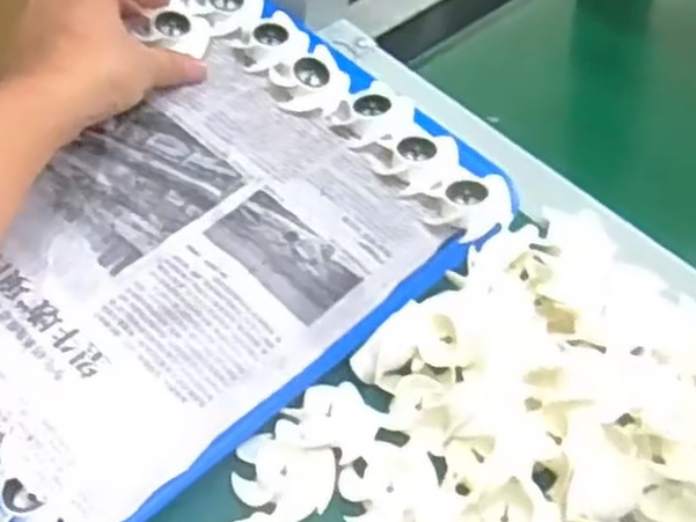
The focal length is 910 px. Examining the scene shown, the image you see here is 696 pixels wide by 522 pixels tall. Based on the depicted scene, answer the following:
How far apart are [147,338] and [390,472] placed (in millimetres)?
128

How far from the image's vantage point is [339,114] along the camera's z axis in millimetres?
524

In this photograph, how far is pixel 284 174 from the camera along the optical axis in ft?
1.62

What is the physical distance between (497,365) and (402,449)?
0.06 meters

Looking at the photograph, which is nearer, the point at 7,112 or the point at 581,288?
the point at 7,112

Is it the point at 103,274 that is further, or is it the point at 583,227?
the point at 583,227

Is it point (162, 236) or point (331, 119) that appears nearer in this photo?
point (162, 236)

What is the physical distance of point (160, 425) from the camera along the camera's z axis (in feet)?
1.31

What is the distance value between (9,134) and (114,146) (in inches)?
4.49

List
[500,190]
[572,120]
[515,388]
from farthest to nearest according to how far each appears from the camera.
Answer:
[572,120] > [500,190] > [515,388]

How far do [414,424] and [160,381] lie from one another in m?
0.12

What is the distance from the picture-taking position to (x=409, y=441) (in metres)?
0.42

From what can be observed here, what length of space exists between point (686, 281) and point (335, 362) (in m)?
0.20

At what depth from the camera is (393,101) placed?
0.52 m

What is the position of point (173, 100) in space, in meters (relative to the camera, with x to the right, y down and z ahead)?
(-0.102, -0.094, 0.522)

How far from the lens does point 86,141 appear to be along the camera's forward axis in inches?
19.24

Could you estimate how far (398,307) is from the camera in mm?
437

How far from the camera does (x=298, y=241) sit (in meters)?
0.47

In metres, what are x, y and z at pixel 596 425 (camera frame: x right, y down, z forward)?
(0.104, 0.069, 0.392)

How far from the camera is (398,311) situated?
43.3 centimetres

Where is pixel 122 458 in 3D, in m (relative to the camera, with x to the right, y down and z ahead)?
(-0.098, 0.086, 0.388)

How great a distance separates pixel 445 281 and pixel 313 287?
6.5 centimetres

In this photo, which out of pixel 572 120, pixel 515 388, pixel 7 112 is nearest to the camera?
pixel 7 112
